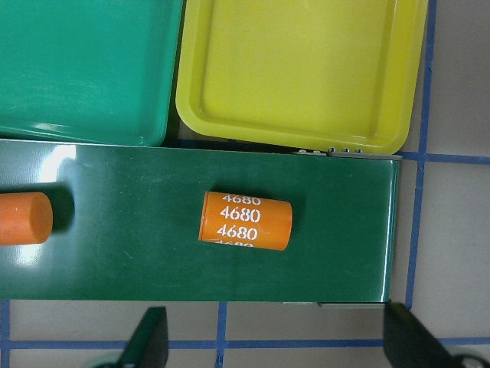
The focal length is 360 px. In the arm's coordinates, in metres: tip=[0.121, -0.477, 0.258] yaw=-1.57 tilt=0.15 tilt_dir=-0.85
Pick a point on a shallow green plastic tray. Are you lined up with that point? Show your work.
Shallow green plastic tray: at (87, 64)
Going straight down, the gripper lands at: (239, 245)
Offset right in the image ≈ -0.154 m
Offset up in the image ≈ 0.190 m
Image right, in the arm's axes = (cos(yaw), sin(yaw)) = (cos(-1.57), sin(-1.57)) = (0.001, -1.000)
Image up, in the arm's axes = (-sin(yaw), cos(yaw)) = (1.000, 0.001)
Move = offset right · image right + offset up · image up = -0.154 · (0.001, -1.000) + 0.190 · (1.000, 0.001) = (0.190, 0.154) m
New position = tip + move = (0.121, -0.477) + (0.190, 0.154) = (0.311, -0.323) m
Length of the move = √(0.190² + 0.154²) = 0.245 m
Lined up (within 0.02 m)? 0.245 ≥ 0.02, so no
